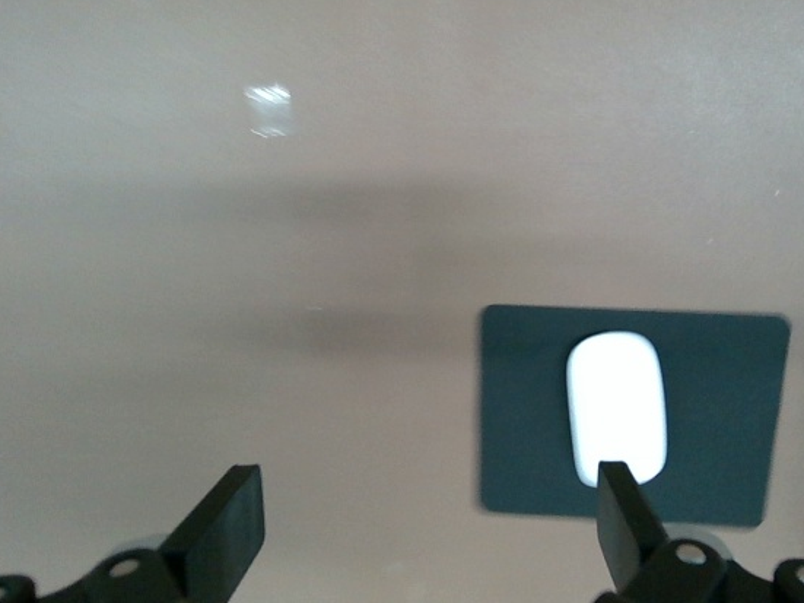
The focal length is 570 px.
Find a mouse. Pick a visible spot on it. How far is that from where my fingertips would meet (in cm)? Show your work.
Where the fingertips would meet: pixel (433, 472), depth ≈ 16.4 cm
Mouse: pixel (615, 370), depth ≈ 38.2 cm
Ahead = object depth - fingertip depth = 38.2 - 16.4 = 21.8 cm
Right of the fingertips ≈ 10.9 cm
Down from the fingertips ≈ 1.3 cm
Distance = √(ahead² + right² + down²) = √(21.8² + 10.9² + 1.3²) = 24.4 cm
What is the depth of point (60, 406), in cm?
43.7
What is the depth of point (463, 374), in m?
0.403
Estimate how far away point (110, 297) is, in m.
0.413
